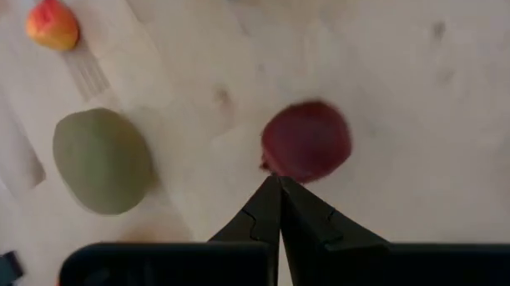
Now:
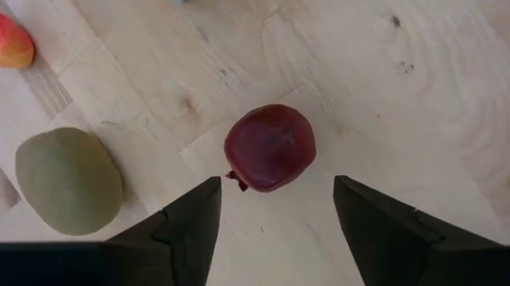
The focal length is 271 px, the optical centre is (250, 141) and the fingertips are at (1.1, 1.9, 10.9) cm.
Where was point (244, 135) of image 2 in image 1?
[285, 126]
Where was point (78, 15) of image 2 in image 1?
[124, 3]
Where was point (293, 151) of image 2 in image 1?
[332, 145]
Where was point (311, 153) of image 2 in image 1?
[347, 149]
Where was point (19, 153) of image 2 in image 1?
[58, 128]
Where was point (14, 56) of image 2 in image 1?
[59, 37]
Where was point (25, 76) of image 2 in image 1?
[66, 58]
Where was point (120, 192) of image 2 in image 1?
[149, 175]
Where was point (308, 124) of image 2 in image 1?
[344, 122]
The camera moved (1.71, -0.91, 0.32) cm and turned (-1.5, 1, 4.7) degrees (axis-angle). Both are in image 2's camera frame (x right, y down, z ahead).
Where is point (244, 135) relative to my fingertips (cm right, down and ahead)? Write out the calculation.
Same point in image 1: (285, 126)
Lens distortion: small
With the camera's turn undone = (285, 126) rotated by (1.5, -1, -4.7) degrees = (279, 116)
Disparity in x = 279 - 244 = 35 px
Pixels from centre = 279 - 250 = 29 px
Depth = (focal length * move right - pixels from centre * move ahead) / disparity = (271 * 1.71 - 29 * 0.32) / 35 = (463.41 - 9.28) / 35 = 454.13 / 35 = 13.0 cm
Right of the camera = (x - centre x) * depth / focal length = (244 - 250) * 13.0 / 271 = -0.3 cm
Down from the camera = (y - centre y) * depth / focal length = (135 - 141) * 13.0 / 271 = -0.3 cm
Offset = (right, down, depth) - fingertips = (-0.3, -0.3, 13.0) - (1.1, 1.9, 10.9) = (-1.4, -2.2, 2.1) cm
Between the fingers? no
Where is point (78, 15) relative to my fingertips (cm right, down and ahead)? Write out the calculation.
Same point in image 1: (124, 3)
Lens distortion: small
With the camera's turn undone = (124, 3) rotated by (1.5, -1, -4.7) degrees = (105, 4)
Disparity in x = 105 - 78 = 27 px
Pixels from centre = 105 - 250 = -145 px
Depth = (focal length * move right - pixels from centre * move ahead) / disparity = (271 * 1.71 - (-145) * 0.32) / 27 = (463.41 - (-46.4)) / 27 = 509.81 / 27 = 18.9 cm
Right of the camera ~ -12.2 cm
Down from the camera ~ -8.9 cm
Offset = (right, down, depth) - fingertips = (-12.2, -8.9, 18.9) - (1.1, 1.9, 10.9) = (-13.3, -10.8, 8.0) cm
Between the fingers? no
